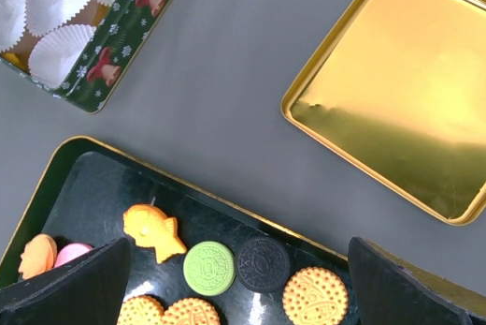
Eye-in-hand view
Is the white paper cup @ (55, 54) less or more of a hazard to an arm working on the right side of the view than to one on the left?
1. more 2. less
2.
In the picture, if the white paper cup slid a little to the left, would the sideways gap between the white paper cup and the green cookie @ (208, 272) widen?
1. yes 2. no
1.
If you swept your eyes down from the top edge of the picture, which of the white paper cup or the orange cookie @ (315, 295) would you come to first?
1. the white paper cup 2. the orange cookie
1.
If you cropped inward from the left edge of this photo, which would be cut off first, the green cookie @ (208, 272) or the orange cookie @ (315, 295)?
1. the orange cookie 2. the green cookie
2.
